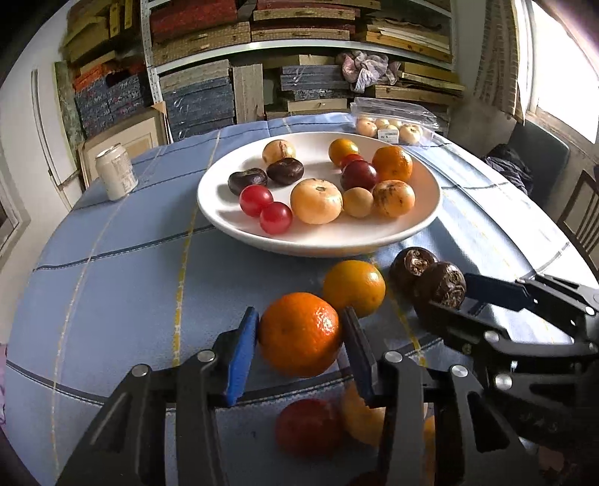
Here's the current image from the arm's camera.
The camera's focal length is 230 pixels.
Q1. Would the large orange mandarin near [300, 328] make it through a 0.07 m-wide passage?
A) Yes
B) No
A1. A)

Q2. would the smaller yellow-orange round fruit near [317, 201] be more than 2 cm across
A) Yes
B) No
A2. A)

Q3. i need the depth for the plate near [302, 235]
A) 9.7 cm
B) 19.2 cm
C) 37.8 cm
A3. B)

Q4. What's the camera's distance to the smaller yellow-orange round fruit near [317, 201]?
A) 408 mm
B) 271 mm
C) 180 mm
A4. C)

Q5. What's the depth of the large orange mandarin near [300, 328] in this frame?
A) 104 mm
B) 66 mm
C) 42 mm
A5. A)

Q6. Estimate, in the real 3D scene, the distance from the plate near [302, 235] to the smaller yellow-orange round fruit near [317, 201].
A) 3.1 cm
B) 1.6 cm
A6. A)

